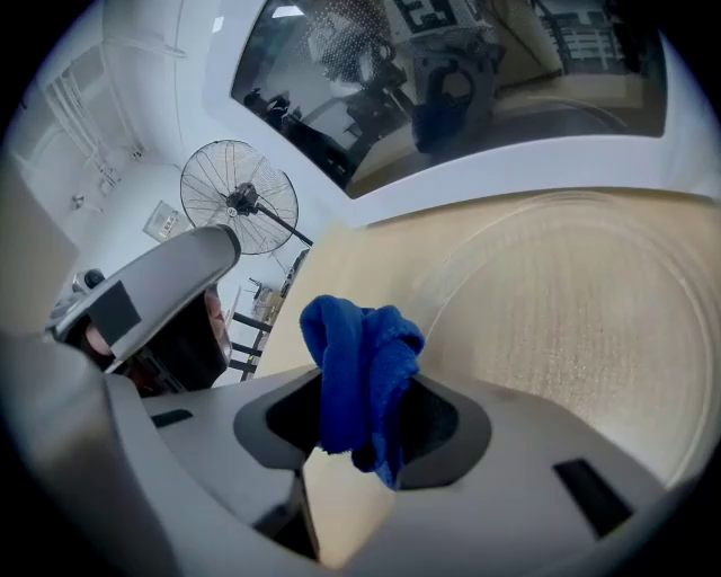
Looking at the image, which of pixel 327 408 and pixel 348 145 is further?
pixel 348 145

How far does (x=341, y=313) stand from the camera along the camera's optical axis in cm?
8.5

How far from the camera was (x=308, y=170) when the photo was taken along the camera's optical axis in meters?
0.16

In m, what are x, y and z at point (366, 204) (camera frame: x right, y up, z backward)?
(0.005, 0.090, -0.181)

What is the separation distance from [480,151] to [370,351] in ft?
0.48

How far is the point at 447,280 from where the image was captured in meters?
0.12

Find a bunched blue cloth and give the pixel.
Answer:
(358, 366)

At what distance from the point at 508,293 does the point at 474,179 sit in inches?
3.45

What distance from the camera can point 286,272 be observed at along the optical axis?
95.74 inches

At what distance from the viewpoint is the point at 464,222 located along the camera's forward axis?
133 millimetres

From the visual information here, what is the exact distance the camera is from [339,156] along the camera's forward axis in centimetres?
13.3

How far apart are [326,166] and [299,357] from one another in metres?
0.23

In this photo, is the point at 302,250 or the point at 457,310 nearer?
the point at 457,310

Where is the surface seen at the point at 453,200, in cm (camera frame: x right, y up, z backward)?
(8.0, 7.4, -13.1)

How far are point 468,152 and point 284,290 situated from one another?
2.59m

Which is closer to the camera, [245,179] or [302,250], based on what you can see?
[245,179]

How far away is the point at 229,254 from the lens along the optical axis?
0.232 ft

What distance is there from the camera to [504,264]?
9.6cm
